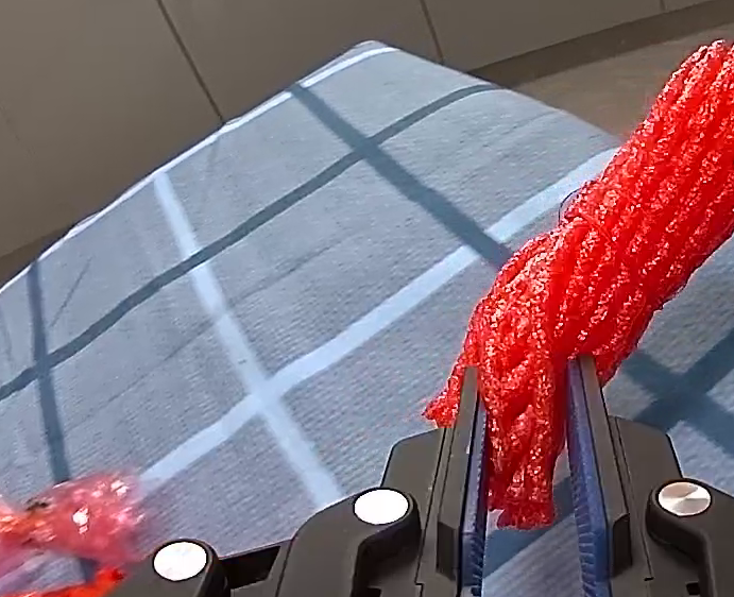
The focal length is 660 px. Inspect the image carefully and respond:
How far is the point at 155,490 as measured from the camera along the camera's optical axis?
9.71 inches

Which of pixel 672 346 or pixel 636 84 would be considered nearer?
pixel 672 346

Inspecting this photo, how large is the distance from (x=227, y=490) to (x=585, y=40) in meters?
1.11

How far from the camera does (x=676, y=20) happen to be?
1.06 metres

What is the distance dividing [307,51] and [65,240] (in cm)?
81.6

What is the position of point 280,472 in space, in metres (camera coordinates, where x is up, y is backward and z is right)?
(-0.062, -0.230, -0.033)

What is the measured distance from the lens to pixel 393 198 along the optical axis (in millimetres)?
301

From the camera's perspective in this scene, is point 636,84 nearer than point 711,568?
No

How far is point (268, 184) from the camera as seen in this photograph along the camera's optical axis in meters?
0.35

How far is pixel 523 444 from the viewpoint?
0.11 metres

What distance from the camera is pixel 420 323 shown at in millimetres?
250

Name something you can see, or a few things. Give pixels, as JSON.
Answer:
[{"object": "red foam net", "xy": [634, 251]}]

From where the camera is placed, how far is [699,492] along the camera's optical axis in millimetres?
71

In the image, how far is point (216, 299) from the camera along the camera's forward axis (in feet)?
1.00

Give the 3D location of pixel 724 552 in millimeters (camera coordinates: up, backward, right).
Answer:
(-29, -61, 37)

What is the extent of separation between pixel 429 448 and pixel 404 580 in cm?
2.6

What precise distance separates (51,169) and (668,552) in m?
1.41
